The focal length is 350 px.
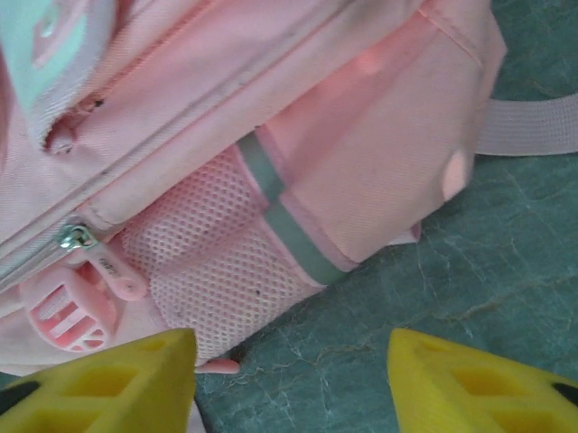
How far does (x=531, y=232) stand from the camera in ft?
0.500

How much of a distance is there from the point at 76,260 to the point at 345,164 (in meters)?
0.116

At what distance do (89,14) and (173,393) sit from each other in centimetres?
11.9

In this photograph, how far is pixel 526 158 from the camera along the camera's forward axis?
0.157 m

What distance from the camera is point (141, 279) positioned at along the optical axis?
144mm

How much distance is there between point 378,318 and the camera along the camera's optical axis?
0.563 ft

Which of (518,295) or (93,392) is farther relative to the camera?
(518,295)

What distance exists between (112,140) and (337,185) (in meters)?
0.082

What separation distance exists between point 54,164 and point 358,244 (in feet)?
0.383

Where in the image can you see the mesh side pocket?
(218, 271)

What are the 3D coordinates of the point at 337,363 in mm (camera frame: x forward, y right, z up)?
(176, 22, -75)

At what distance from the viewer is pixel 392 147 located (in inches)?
4.73

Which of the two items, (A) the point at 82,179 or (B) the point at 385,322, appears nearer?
(A) the point at 82,179

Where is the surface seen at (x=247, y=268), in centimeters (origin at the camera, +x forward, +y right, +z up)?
(13.2, -1.7, -2.0)

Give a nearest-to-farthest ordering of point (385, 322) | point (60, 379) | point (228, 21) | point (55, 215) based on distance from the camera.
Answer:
point (60, 379)
point (228, 21)
point (55, 215)
point (385, 322)

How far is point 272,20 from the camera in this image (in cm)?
11.1

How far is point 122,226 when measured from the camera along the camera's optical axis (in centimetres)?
14.5

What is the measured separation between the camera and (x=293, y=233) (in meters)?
0.127
